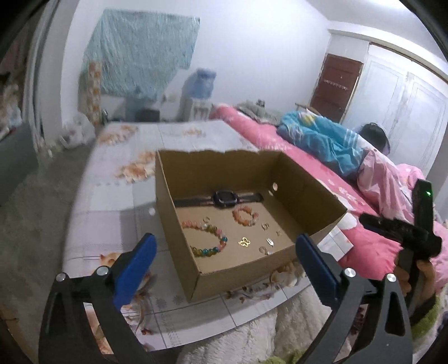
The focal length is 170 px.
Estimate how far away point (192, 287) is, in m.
0.15
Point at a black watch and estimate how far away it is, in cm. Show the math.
Location: (224, 196)
Opposite edges: (218, 190), (219, 208)
Size in the image = √((219 − 218)² + (208 − 190)²) = 18 px
Real size ≈ 4.0 cm
Depth = focal length × real size / size in the image = 170 × 4.0 / 18 = 37.8 cm
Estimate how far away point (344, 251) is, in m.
0.32
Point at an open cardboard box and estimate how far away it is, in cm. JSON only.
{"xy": [308, 193], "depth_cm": 34.8}
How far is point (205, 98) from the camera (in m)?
1.89
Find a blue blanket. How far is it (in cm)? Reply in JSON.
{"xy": [322, 140], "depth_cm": 70.8}
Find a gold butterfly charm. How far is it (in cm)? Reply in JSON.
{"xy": [244, 242], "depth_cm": 30.6}
